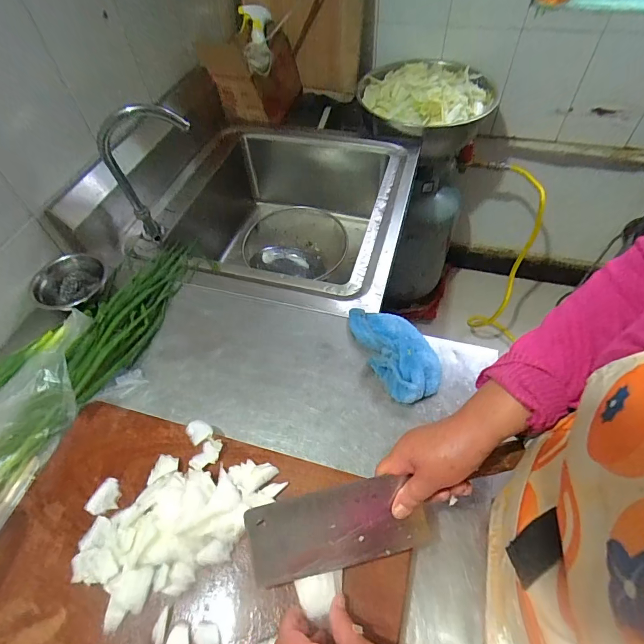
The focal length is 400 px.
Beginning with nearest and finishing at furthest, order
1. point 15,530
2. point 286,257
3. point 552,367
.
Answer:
point 552,367, point 15,530, point 286,257

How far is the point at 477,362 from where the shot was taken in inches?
24.67

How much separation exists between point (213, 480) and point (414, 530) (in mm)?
241

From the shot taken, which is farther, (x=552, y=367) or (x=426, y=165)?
(x=426, y=165)

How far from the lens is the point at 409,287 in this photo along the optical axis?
147.4cm

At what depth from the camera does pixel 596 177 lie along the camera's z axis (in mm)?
1382

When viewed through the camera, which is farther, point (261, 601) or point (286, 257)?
point (286, 257)

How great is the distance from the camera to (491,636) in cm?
38.3

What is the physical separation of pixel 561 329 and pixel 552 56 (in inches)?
43.28

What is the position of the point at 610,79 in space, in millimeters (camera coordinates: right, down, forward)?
(840, -706, 1155)

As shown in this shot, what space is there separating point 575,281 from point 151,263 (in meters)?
1.713

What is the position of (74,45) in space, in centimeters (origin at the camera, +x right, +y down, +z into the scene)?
(-50.1, -55.9, 80.4)

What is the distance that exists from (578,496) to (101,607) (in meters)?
0.479

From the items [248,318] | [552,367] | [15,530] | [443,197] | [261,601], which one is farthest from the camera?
[443,197]

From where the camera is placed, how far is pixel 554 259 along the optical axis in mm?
1684

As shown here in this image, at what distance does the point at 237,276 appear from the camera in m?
0.746

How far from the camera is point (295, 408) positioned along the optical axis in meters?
0.585

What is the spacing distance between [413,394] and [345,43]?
0.978m

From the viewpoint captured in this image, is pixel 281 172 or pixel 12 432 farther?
pixel 281 172

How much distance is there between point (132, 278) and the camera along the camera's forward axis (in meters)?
0.743

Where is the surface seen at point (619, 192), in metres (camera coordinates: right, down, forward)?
(1.063, -0.461, 1.418)

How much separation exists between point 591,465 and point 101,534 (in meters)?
0.502

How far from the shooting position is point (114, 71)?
33.47 inches
